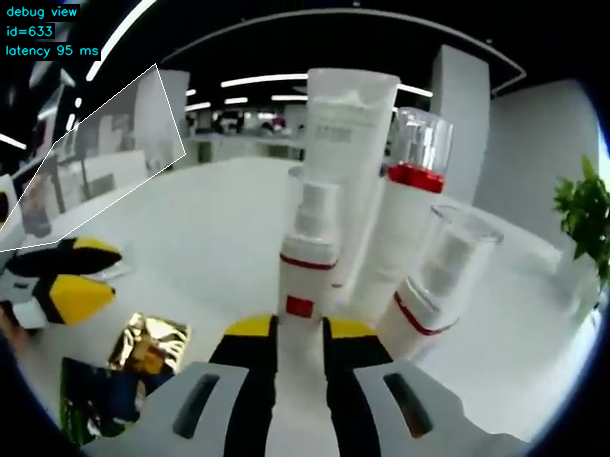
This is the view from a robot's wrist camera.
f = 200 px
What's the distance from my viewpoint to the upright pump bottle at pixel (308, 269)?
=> ~0.094 metres
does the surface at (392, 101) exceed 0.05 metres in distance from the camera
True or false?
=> true
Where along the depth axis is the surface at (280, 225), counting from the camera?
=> ~0.314 metres
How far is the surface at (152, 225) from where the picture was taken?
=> ~0.266 metres
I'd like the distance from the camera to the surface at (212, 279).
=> ~0.187 metres
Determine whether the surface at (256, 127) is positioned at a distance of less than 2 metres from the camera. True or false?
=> false
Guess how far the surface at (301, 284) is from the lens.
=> ~0.098 metres
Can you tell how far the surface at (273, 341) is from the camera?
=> ~0.083 metres
